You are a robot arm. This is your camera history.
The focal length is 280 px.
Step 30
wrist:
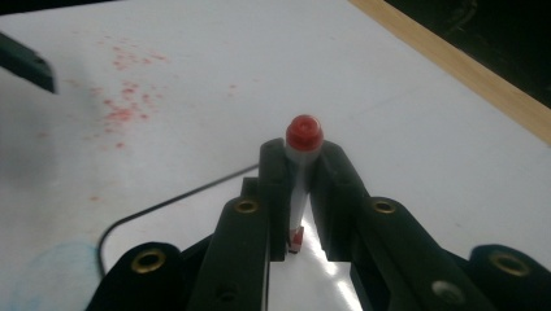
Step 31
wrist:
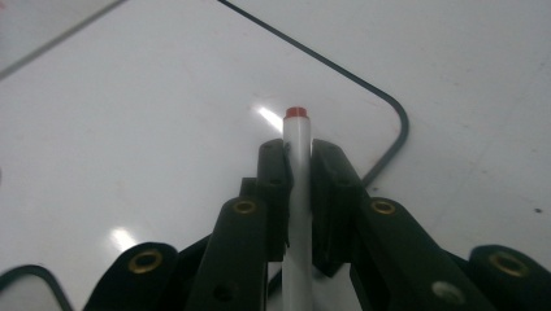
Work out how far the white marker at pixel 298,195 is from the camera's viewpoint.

0.091 m.

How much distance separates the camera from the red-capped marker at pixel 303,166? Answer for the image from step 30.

0.093 m.

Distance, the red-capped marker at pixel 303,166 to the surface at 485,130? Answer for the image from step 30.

0.264 m.

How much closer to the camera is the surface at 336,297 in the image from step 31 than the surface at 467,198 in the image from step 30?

0.123 m.

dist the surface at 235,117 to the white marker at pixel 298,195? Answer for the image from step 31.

0.064 m.

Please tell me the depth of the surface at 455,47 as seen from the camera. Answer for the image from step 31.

0.151 m.

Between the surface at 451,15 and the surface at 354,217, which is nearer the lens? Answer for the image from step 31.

The surface at 354,217.

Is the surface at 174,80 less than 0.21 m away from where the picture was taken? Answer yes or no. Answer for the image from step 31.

Yes.

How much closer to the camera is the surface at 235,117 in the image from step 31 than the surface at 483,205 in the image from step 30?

0.078 m.

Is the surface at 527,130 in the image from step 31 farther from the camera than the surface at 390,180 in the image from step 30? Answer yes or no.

No.

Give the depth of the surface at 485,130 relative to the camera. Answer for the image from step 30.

0.270 m.

